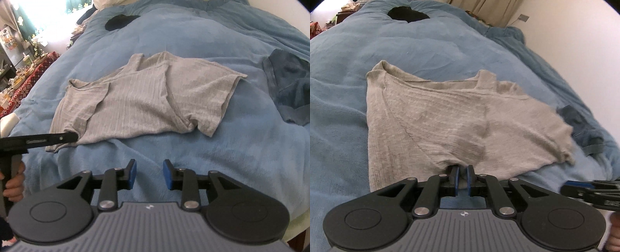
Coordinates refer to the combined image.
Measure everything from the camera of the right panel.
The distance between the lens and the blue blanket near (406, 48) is 30.4 centimeters.
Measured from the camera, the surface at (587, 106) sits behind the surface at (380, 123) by 51.3 centimeters.
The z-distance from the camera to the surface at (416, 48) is 31.5 centimeters.
